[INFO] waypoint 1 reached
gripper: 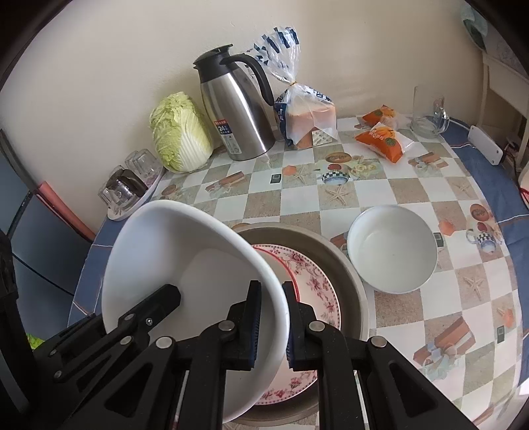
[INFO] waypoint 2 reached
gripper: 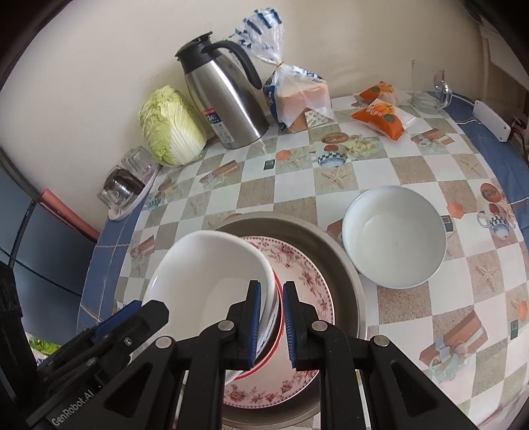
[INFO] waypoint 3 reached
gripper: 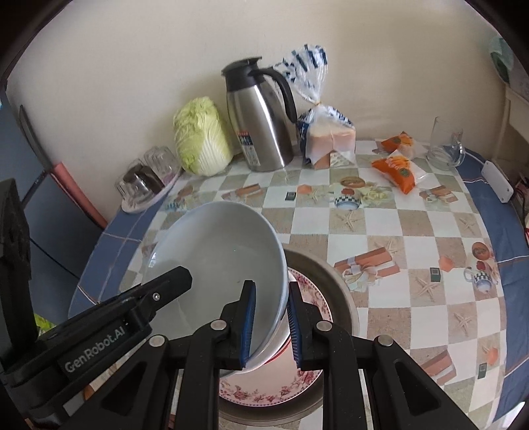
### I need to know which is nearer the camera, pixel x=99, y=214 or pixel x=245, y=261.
Pixel x=245, y=261.

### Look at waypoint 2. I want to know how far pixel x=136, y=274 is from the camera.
36 centimeters.

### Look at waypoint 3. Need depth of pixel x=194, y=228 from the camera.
15 centimeters.

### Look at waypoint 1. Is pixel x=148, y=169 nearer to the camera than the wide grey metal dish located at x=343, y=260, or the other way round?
The wide grey metal dish located at x=343, y=260.

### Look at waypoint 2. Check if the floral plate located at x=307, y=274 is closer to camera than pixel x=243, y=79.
Yes.

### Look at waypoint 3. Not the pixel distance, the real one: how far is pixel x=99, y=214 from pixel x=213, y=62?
150 centimeters.

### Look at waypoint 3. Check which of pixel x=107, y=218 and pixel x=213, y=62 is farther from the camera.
Pixel x=107, y=218.

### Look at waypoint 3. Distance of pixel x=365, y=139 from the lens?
47 centimeters.

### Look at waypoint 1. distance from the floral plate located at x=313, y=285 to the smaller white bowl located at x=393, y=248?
12 centimeters.

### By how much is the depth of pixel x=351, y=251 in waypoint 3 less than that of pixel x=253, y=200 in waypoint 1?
7 centimeters.

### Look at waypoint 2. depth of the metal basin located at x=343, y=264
17 centimeters.

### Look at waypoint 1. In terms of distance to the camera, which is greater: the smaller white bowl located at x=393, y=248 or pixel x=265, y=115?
Pixel x=265, y=115.

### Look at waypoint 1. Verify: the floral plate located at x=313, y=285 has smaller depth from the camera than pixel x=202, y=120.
Yes.

